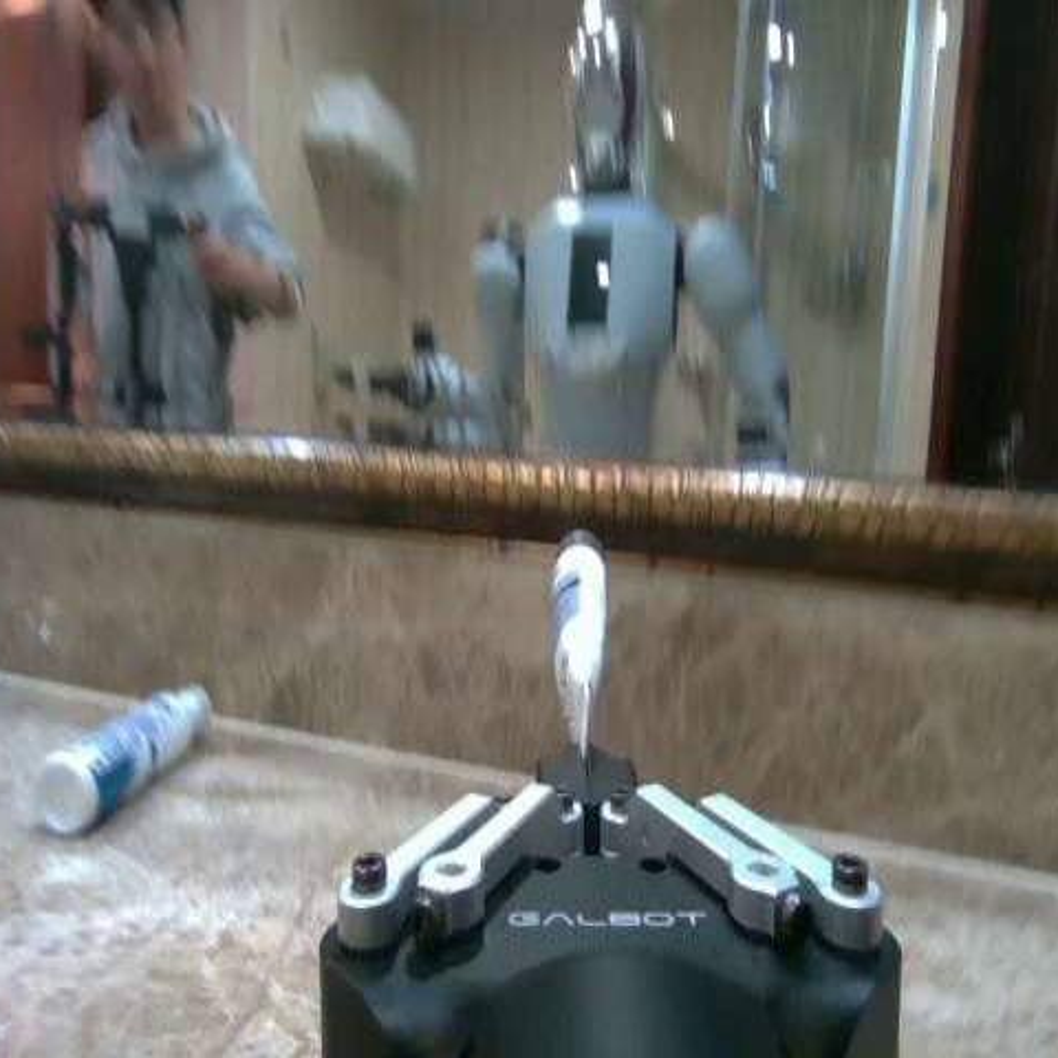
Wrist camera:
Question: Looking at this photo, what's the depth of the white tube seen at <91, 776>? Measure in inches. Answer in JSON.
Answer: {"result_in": 16.9}

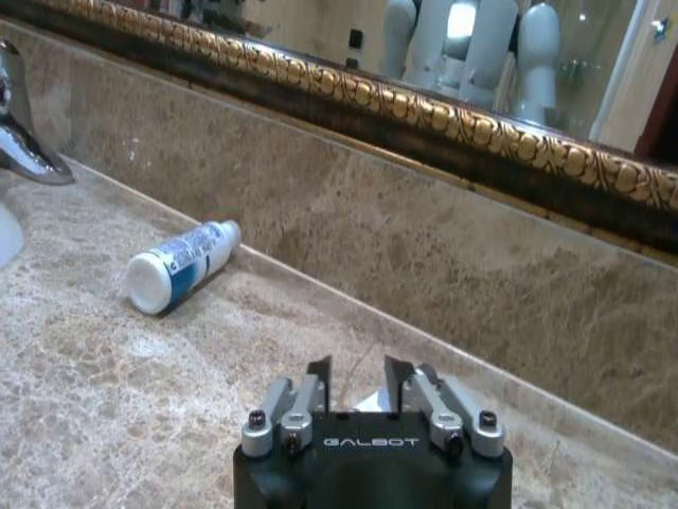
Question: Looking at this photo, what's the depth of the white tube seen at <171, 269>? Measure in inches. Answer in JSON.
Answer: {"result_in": 11.0}

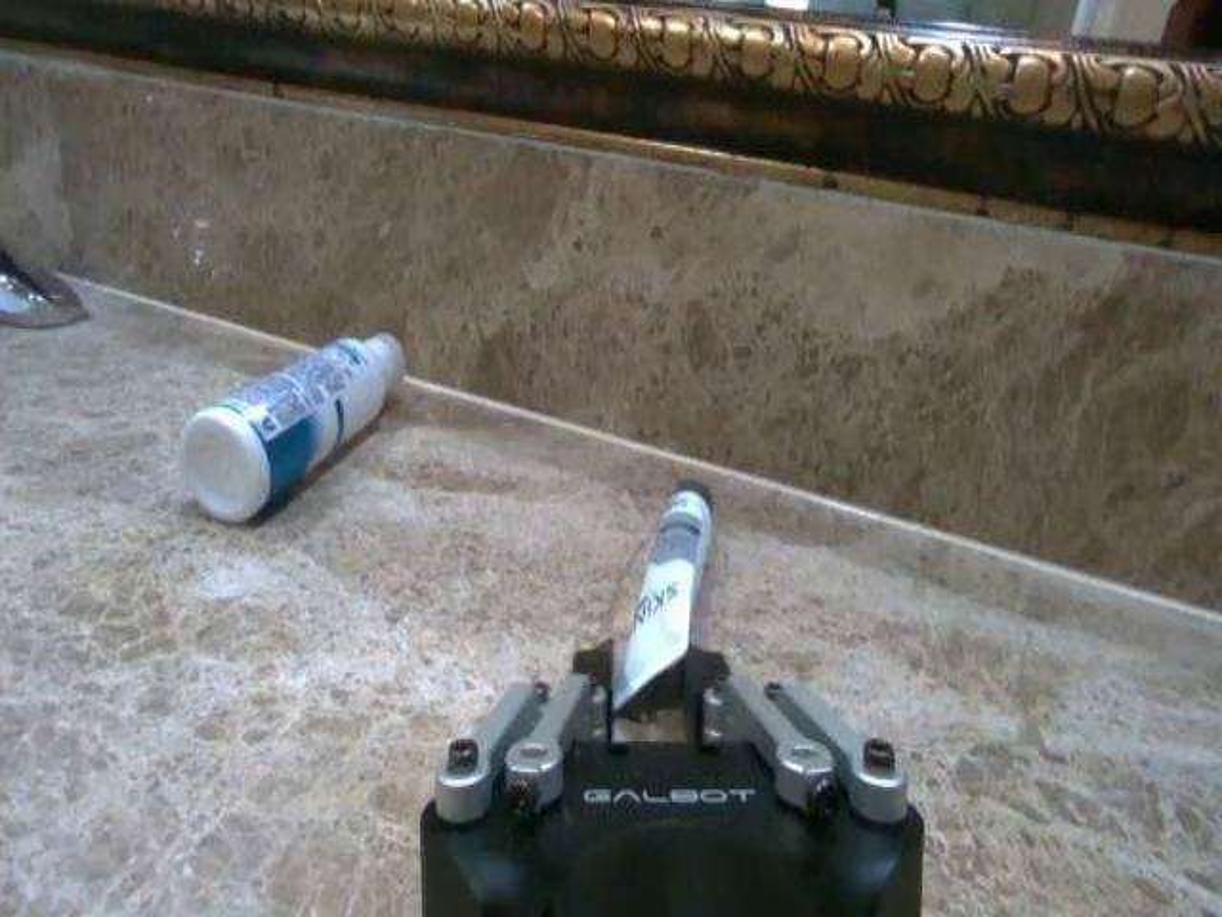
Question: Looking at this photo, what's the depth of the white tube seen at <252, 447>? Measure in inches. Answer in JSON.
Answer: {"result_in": 10.1}

